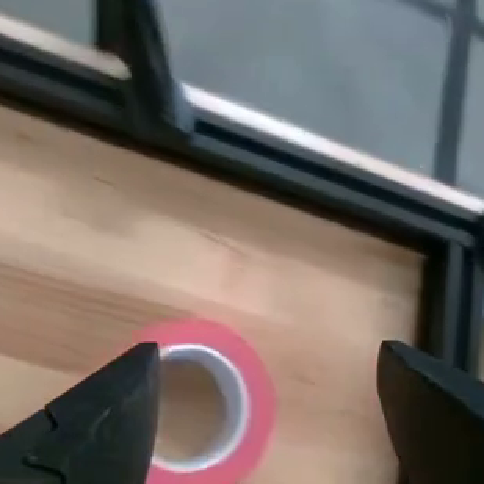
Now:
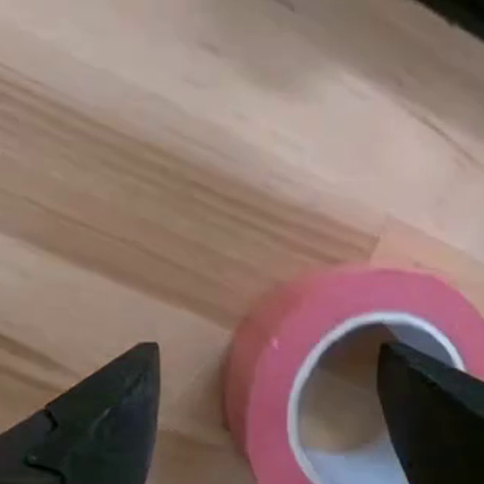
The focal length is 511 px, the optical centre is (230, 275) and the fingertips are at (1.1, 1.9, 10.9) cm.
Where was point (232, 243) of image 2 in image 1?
[95, 326]
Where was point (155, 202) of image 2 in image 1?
[42, 307]
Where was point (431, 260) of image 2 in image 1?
[232, 323]
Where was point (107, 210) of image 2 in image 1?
[8, 315]
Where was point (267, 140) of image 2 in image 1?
[111, 261]
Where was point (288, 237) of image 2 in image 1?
[131, 318]
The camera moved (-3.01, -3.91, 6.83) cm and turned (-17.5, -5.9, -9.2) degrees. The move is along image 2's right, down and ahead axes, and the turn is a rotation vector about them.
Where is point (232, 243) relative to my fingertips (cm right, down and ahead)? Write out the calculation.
Same point in image 1: (95, 326)
Lens distortion: small
Corrected for the turn = (95, 326) rotated by (17.5, 5.9, 9.2) degrees = (154, 151)
Disparity in y = 151 - 243 = -92 px
Pixels from centre = 151 - 275 = -124 px
Depth = (focal length · move down - pixels from centre · move ahead) / disparity = (511 · (-3.91) - (-124) · 6.83) / (-92) = (-1998.01 - (-846.92)) / (-92) = -1151.09 / (-92) = 12.5 cm
Right of the camera = (x - centre x) · depth / focal length = (232 - 230) · 12.5 / 511 = 0.0 cm
Down from the camera = (y - centre y) · depth / focal length = (243 - 275) · 12.5 / 511 = -0.8 cm
Offset = (right, down, depth) - fingertips = (0.0, -0.8, 12.5) - (1.1, 1.9, 10.9) = (-1.1, -2.7, 1.6) cm
Would the fingertips close on that exact spot? no
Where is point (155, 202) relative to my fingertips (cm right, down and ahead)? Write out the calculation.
Same point in image 1: (42, 307)
Lens distortion: small
Corrected for the turn = (42, 307) rotated by (17.5, 5.9, 9.2) degrees = (104, 123)
Disparity in y = 123 - 202 = -79 px
Pixels from centre = 123 - 275 = -152 px
Depth = (focal length · move down - pixels from centre · move ahead) / disparity = (511 · (-3.91) - (-152) · 6.83) / (-79) = (-1998.01 - (-1038.16)) / (-79) = -959.85 / (-79) = 12.2 cm
Right of the camera = (x - centre x) · depth / focal length = (155 - 230) · 12.2 / 511 = -1.8 cm
Down from the camera = (y - centre y) · depth / focal length = (202 - 275) · 12.2 / 511 = -1.7 cm
Offset = (right, down, depth) - fingertips = (-1.8, -1.7, 12.2) - (1.1, 1.9, 10.9) = (-2.9, -3.6, 1.3) cm
Would the fingertips close on that exact spot? no
